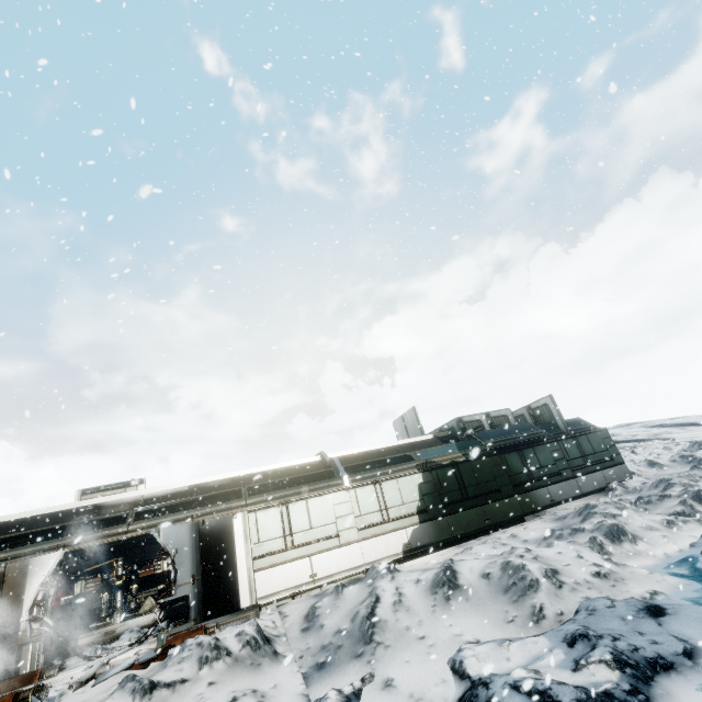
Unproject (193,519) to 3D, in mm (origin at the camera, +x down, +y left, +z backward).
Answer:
(5543, 5182, -11555)

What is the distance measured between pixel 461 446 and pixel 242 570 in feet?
33.8

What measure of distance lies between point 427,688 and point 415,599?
269 cm

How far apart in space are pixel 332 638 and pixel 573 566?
5.94 m

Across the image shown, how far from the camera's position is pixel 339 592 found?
9.58 meters

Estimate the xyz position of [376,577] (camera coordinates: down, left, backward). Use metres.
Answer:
(6.29, -0.72, -9.74)

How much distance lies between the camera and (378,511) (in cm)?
1302

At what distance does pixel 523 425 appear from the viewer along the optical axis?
1711 cm

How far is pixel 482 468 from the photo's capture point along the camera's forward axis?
49.4ft

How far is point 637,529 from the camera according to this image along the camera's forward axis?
10.7m

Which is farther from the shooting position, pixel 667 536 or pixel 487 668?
pixel 667 536

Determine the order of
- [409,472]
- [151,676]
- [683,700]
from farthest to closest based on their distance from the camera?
[409,472] > [151,676] > [683,700]

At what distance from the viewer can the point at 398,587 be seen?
29.8 feet

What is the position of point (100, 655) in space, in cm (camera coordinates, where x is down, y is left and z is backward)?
(804, 662, -927)

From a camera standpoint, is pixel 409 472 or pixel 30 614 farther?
pixel 409 472

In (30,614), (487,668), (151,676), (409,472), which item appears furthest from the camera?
(409,472)

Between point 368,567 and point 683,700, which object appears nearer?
point 683,700

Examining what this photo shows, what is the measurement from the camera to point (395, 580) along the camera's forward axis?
940 cm

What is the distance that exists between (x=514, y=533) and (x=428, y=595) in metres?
5.73

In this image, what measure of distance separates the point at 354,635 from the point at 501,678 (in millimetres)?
3652

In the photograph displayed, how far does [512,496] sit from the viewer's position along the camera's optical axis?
14883 mm

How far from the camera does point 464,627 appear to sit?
7.35 meters

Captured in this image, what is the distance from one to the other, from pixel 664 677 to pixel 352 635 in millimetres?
5458
